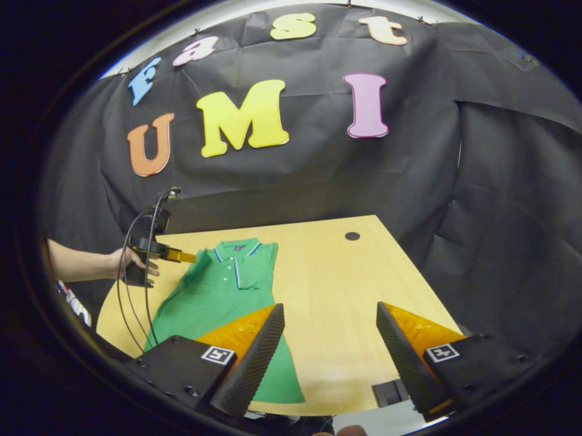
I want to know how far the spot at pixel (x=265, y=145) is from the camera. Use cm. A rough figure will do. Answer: 66 centimeters
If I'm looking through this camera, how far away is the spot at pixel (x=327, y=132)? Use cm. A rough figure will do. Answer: 63 centimeters
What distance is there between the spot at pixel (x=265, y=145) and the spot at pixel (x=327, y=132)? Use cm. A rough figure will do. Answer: 23 centimeters
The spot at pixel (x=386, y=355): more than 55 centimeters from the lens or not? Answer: no
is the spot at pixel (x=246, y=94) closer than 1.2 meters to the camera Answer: yes
